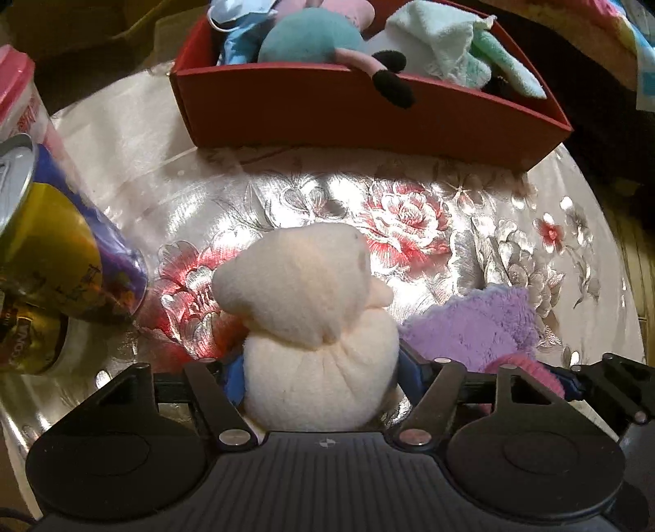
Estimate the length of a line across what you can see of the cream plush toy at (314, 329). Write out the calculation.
True size ≈ 6.0 cm
Edges: (243, 349), (384, 310)
Size in the image = √((384 - 243)² + (349 - 310)²) = 146 px
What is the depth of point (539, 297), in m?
0.196
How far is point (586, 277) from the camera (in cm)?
21.0
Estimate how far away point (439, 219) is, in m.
0.200
